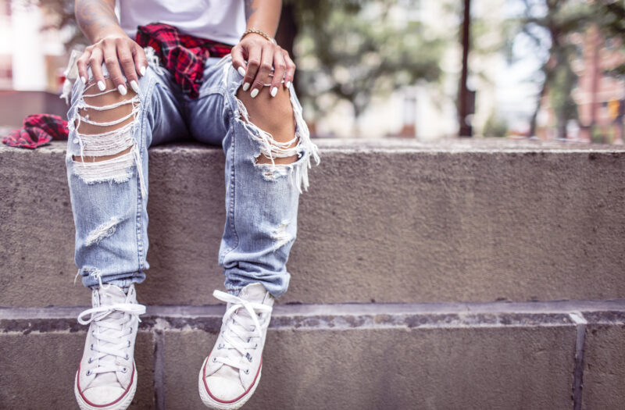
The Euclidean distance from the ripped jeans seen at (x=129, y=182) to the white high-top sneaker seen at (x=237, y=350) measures 33.6 centimetres.
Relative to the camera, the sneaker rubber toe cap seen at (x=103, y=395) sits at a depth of 84.6 centimetres.
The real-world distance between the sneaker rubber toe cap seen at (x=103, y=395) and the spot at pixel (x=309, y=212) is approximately 49.6 centimetres.
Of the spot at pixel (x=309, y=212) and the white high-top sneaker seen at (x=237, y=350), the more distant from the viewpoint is the spot at pixel (x=309, y=212).
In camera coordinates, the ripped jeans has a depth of 89.5 centimetres.
